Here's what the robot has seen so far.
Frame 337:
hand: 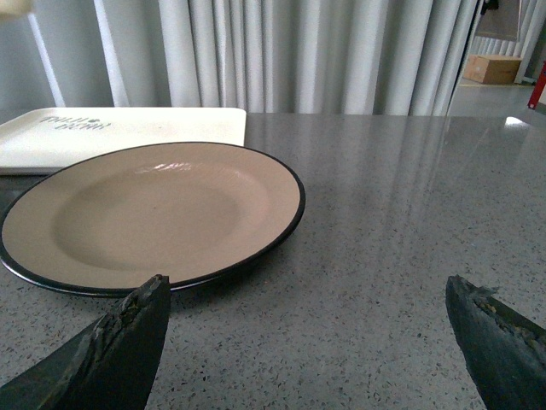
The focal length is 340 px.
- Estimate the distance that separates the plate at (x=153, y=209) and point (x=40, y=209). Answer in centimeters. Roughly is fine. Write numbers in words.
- Nine centimetres
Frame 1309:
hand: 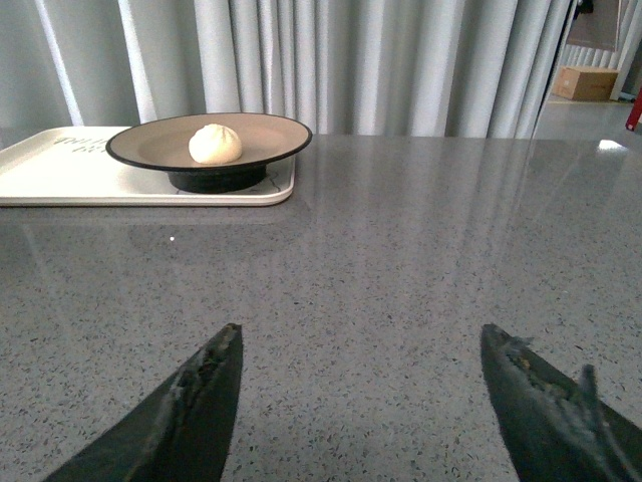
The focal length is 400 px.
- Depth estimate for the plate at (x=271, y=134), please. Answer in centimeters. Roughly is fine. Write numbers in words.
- Fifty-one centimetres
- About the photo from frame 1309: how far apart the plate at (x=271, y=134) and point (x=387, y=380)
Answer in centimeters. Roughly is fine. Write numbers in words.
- Thirty-seven centimetres
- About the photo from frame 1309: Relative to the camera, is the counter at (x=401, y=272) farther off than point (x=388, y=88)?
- No
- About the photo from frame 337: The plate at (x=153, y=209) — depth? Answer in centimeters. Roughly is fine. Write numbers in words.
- Thirty-one centimetres
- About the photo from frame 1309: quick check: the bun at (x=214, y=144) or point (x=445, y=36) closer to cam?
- The bun at (x=214, y=144)
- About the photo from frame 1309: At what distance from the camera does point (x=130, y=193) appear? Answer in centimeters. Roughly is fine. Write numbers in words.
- Forty-four centimetres
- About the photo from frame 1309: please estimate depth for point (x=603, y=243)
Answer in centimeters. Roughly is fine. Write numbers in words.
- Thirty-seven centimetres
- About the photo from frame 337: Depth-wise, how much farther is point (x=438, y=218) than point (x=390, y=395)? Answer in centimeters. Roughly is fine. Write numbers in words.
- Sixteen centimetres
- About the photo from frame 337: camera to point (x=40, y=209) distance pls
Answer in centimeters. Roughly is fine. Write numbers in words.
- Twenty-six centimetres
